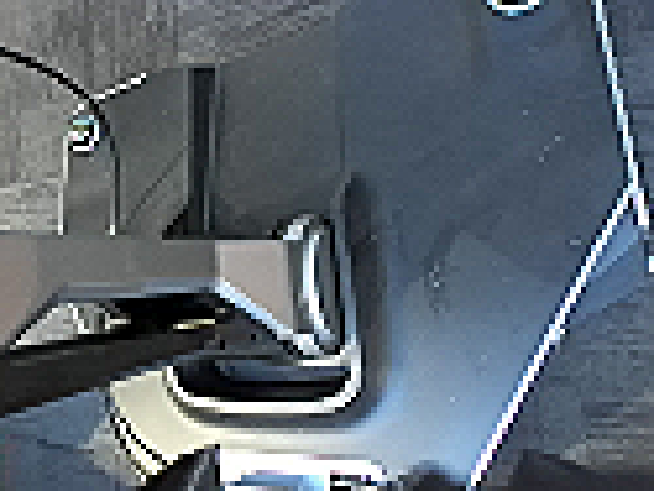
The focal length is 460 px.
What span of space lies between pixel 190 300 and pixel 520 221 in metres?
0.269

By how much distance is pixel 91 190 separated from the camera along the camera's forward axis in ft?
1.959

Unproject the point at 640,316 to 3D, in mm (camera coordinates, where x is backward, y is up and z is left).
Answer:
(-597, -88, -386)

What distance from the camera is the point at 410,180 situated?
427 millimetres

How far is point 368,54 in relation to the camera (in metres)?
0.463

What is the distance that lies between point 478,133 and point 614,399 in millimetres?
419

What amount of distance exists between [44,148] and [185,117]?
2.156 ft

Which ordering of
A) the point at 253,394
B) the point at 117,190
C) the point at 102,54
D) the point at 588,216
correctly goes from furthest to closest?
the point at 102,54, the point at 117,190, the point at 253,394, the point at 588,216

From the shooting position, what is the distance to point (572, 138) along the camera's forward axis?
1.251 feet

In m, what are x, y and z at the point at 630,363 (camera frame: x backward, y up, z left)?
(-0.600, -0.147, -0.376)

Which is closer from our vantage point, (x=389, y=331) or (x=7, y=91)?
(x=389, y=331)

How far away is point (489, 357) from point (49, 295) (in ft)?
1.065

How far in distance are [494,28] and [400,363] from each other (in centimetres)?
30.6

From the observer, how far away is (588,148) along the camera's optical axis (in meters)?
0.376

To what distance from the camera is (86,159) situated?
1.989 ft

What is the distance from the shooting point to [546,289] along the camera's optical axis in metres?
0.374

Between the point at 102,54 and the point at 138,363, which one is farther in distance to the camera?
the point at 102,54

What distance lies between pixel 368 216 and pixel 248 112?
0.226 m

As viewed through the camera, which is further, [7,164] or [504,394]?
[7,164]

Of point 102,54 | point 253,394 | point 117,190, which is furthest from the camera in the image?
point 102,54

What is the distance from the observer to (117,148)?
589 millimetres

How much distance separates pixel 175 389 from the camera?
459 millimetres

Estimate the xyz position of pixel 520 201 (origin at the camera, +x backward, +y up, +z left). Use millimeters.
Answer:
(-389, 36, -157)
